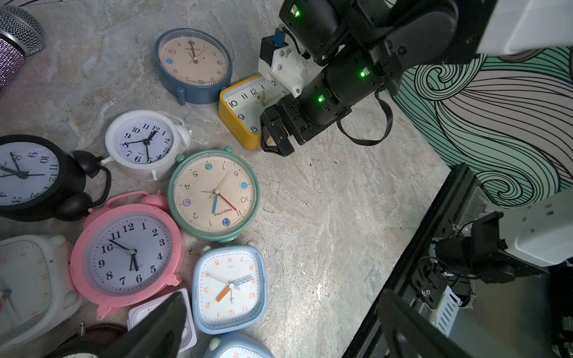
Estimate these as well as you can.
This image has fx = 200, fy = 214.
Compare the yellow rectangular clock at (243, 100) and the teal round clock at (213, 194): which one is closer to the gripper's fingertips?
The teal round clock
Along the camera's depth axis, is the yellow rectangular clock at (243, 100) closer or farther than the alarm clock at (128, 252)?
Farther
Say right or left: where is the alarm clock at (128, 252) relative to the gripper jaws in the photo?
Left
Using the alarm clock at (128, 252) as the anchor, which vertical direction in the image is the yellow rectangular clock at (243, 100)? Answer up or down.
Up
